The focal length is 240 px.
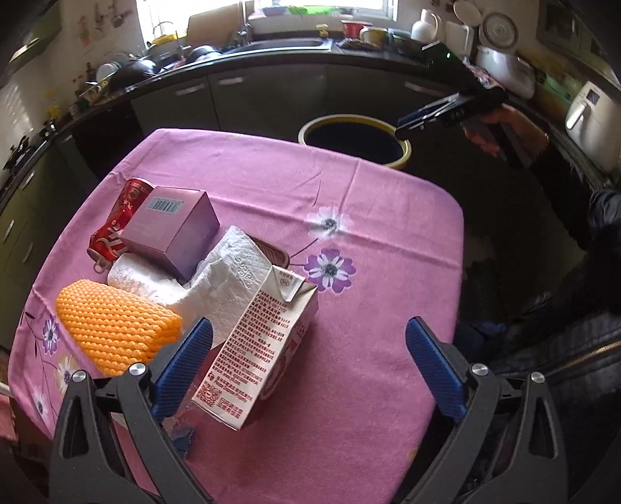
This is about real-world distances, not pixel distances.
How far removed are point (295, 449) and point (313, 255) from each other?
0.573ft

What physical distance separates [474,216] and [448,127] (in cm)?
99.3

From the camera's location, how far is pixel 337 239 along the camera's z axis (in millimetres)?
240

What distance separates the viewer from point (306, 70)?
0.556 metres

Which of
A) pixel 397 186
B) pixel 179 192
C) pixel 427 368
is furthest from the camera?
pixel 397 186

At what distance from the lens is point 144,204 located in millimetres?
203

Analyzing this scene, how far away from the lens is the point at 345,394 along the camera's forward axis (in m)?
0.161

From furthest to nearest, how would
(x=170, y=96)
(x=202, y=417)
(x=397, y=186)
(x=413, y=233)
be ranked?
(x=170, y=96) > (x=397, y=186) > (x=413, y=233) > (x=202, y=417)

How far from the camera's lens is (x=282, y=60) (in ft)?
1.738

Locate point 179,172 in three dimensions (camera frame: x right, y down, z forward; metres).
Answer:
(-0.200, -0.126, 0.315)

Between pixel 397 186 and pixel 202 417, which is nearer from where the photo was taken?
pixel 202 417

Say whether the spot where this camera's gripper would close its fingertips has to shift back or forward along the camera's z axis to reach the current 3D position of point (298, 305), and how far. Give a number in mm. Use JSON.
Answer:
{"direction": "forward", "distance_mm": 19}

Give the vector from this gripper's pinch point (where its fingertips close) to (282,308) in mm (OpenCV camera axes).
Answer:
(-17, 0, 21)

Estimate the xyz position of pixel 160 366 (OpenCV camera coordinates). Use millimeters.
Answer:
(-55, 42, 69)

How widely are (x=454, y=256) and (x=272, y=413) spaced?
23.4 cm

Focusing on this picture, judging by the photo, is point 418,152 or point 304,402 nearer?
point 304,402

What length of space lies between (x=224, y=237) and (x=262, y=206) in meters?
0.088

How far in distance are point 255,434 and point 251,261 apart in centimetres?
13.9

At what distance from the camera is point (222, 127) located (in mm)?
754

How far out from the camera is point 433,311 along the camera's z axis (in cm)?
19.5

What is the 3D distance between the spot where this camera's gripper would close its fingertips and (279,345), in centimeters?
2.7

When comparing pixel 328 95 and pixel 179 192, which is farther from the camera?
pixel 328 95

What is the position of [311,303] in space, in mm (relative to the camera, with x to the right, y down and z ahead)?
(2, 34, 162)

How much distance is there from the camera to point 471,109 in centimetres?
18.8

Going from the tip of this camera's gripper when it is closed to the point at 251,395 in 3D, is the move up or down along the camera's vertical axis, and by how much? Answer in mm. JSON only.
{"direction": "down", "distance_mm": 48}

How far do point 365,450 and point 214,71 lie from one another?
3.020 ft

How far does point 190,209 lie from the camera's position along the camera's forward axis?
19.6cm
